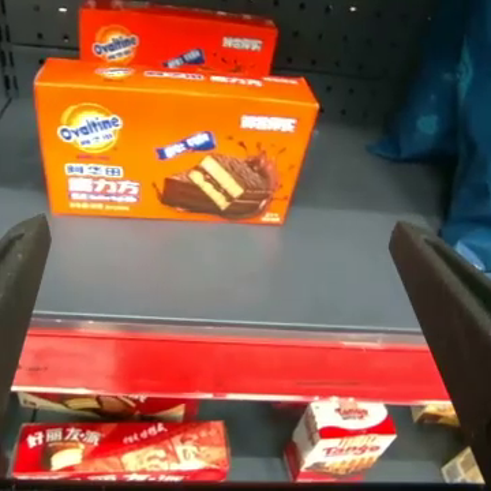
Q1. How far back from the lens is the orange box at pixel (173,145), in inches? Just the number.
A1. 11.5

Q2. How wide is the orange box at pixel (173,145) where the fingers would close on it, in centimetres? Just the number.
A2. 10.4

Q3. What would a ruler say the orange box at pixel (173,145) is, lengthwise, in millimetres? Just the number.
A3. 173

